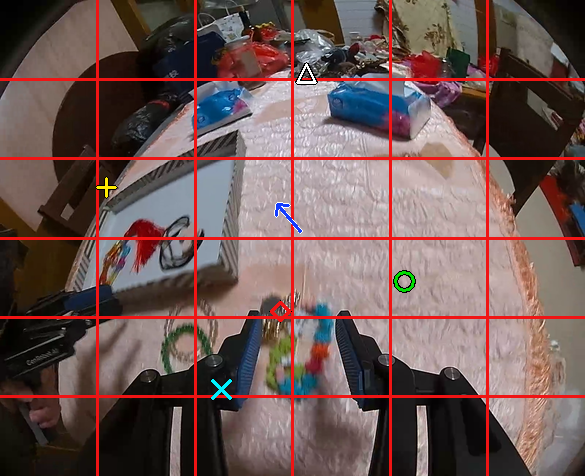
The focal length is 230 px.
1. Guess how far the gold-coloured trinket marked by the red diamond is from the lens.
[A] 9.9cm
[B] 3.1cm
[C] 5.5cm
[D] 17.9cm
[D] 17.9cm
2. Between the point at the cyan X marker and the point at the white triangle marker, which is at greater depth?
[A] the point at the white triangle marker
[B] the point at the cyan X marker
[A] the point at the white triangle marker
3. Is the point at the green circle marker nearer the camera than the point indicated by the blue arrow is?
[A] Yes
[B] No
[A] Yes
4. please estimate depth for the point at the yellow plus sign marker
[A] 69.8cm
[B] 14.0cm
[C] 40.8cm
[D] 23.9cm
[A] 69.8cm
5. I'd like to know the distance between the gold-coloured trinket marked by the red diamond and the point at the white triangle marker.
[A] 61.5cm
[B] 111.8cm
[A] 61.5cm
